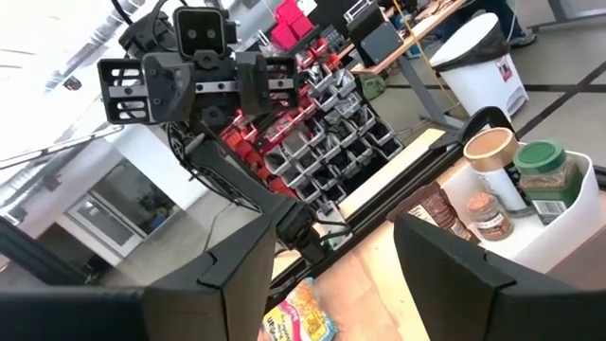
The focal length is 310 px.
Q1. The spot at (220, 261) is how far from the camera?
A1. about 0.07 metres

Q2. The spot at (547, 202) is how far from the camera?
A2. about 0.33 metres

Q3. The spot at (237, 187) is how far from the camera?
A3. about 0.60 metres

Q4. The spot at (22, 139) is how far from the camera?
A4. about 3.74 metres

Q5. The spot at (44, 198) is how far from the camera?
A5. about 4.45 metres

